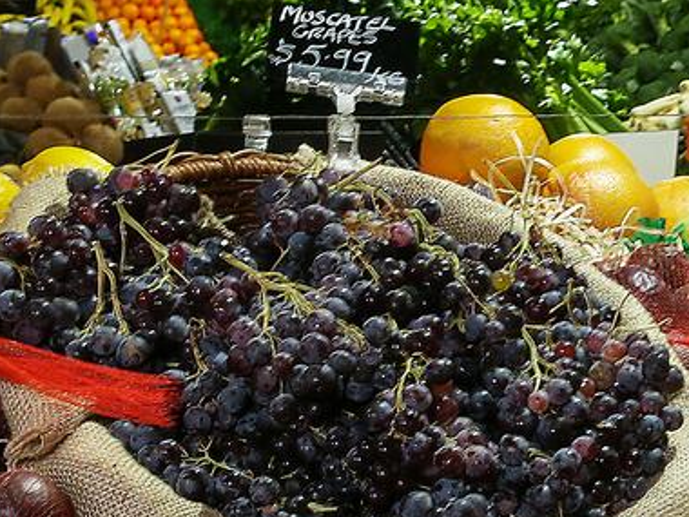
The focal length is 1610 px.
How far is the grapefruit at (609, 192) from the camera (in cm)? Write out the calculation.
Opposite edges: (567, 196), (654, 196)
Physical span ≈ 17.3 cm
Span in pixels = 654 - 567 = 87 px
Depth = focal length * physical span / span in pixels = 1610 * 17.3 / 87 = 320.1 cm
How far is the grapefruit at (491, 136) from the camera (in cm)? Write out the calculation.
Opposite edges: (420, 142), (548, 142)
Physical span ≈ 26.1 cm
Span in pixels = 548 - 420 = 128 px
Depth = focal length * physical span / span in pixels = 1610 * 26.1 / 128 = 328.3 cm
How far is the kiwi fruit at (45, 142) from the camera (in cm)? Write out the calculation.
Opposite edges: (23, 149), (69, 134)
Physical span ≈ 10.8 cm
Span in pixels = sqrt((69 - 23)^2 + (149 - 134)^2) = 48 px
Depth = focal length * physical span / span in pixels = 1610 * 10.8 / 48 = 362.2 cm
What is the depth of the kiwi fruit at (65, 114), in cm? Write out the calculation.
Opposite edges: (42, 116), (94, 116)
Physical span ≈ 13.6 cm
Span in pixels = 94 - 42 = 52 px
Depth = focal length * physical span / span in pixels = 1610 * 13.6 / 52 = 421.1 cm
